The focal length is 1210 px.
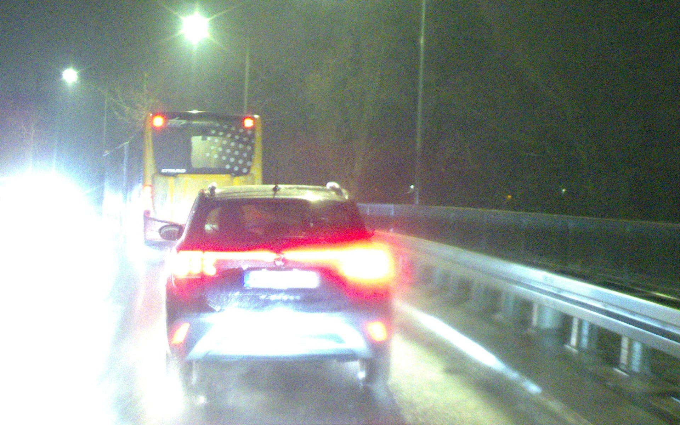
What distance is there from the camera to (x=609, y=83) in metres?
31.8

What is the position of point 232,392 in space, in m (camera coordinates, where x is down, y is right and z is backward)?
(1.25, -0.72, -8.27)

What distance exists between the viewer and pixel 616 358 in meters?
10.2

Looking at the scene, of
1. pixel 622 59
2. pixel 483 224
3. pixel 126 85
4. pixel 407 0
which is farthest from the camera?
pixel 126 85

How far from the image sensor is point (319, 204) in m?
8.35

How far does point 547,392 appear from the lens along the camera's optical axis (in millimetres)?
8663

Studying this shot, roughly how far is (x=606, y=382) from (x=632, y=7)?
82.8 feet

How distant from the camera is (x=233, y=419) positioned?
7953mm

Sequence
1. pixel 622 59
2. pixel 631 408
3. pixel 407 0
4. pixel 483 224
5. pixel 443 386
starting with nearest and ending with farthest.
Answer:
1. pixel 631 408
2. pixel 443 386
3. pixel 483 224
4. pixel 622 59
5. pixel 407 0

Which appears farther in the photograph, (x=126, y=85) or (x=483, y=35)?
(x=126, y=85)

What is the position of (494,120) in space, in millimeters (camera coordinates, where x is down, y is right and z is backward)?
(-2404, 4326, -33390)

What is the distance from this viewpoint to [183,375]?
811 cm

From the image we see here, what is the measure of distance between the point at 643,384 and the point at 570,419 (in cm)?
133

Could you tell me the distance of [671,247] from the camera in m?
16.2

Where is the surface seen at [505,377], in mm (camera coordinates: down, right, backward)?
(1341, 1335, -9655)

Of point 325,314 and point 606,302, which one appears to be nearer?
point 325,314

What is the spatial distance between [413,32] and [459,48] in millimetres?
4354

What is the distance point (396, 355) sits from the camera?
830cm

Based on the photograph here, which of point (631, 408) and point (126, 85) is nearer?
point (631, 408)

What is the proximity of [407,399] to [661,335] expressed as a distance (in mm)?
1754

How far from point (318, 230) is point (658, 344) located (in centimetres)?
236

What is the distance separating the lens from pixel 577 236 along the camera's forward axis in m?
20.0

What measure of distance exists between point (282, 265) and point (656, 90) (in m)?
24.0
